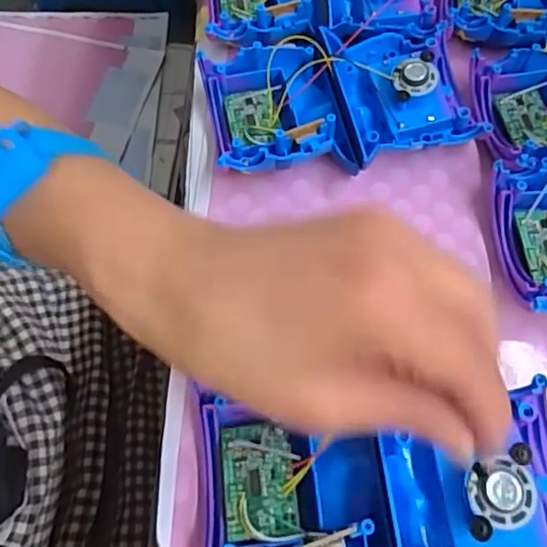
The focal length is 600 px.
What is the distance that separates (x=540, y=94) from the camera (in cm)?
35.1

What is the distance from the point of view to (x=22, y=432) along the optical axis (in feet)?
1.318

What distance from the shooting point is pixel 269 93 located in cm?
34.7

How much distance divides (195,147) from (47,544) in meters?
0.278

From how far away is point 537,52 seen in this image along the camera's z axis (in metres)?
0.347

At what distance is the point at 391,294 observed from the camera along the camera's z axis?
0.178 m

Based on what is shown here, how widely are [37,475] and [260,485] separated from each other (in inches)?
7.26

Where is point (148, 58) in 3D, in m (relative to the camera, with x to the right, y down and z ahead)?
(-0.206, -0.363, 0.944)

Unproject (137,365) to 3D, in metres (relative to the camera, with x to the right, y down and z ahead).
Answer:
(-0.109, 0.066, 0.516)

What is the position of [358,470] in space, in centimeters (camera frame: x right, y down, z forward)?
(3.8, 8.0, 28.3)

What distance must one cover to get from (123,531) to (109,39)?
0.768 m

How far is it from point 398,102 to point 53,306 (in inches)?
12.27

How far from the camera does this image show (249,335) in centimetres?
18.7

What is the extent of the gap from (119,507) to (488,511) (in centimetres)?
29.4

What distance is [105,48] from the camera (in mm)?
948

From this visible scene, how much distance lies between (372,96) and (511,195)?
0.103 m

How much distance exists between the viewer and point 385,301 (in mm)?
177

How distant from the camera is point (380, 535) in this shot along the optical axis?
0.270m
